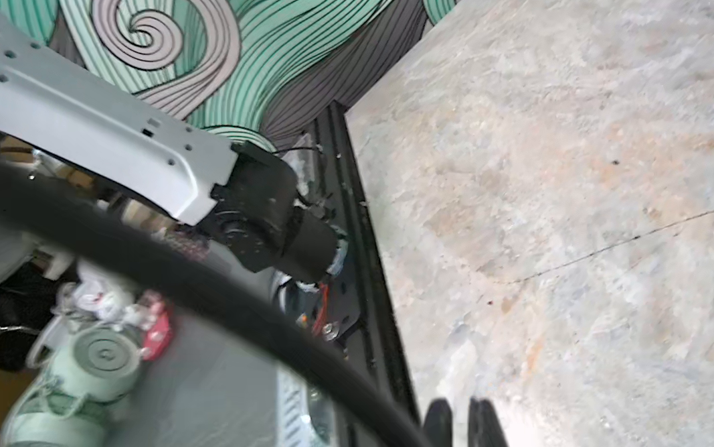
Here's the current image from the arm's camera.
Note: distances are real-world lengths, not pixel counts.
dist the spot at [588, 327] to the spot at [282, 234]	26.8 cm
dist the spot at [682, 56] to the spot at [63, 389]	78.2 cm
dist the spot at [609, 442] to the spot at [502, 153]	24.3 cm
closer one (the spot at [682, 56], the spot at [63, 389])	The spot at [682, 56]
the spot at [502, 153] distance to camera	41.1 cm
